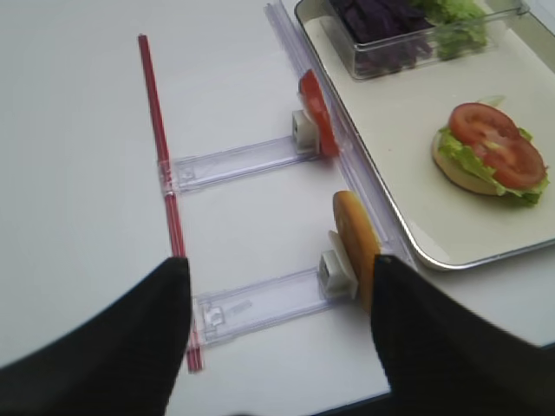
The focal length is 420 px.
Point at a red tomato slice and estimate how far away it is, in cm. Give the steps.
Location: (480, 126)
Endpoints: (461, 105), (536, 184)
Size in pixels = sqrt((536 - 461)**2 + (184 - 105)**2) = 109 px
Real size ~ 9.4 cm
Depth = focal length * real size / size in pixels = 420 * 9.4 / 109 = 36.2 cm
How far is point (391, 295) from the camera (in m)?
0.10
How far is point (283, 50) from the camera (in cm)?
49.9
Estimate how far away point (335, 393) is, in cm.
29.8
